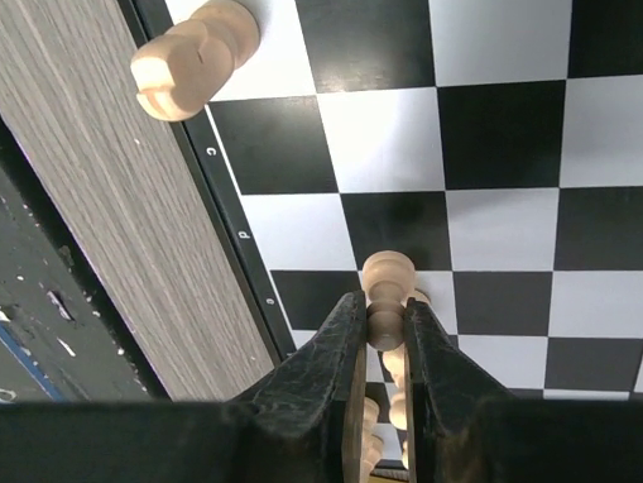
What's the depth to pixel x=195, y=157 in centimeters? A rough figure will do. 17
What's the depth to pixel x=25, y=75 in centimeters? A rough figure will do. 19
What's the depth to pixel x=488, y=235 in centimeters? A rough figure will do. 16
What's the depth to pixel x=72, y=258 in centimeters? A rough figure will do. 25
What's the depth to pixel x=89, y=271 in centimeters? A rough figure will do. 25
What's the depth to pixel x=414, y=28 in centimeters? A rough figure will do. 13
